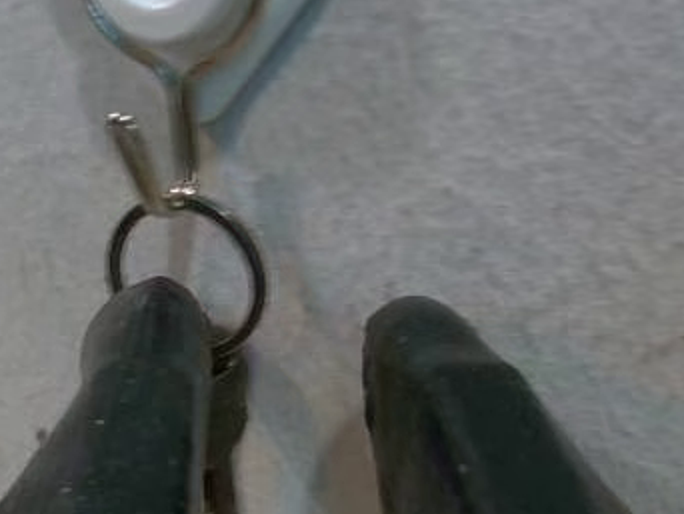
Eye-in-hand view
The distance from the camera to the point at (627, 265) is 3.8 in.
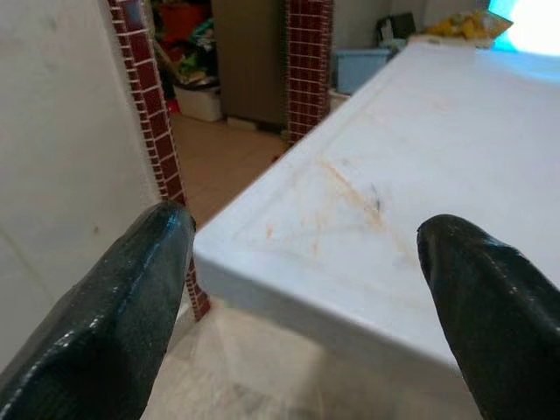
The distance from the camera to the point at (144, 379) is 2.8 in.
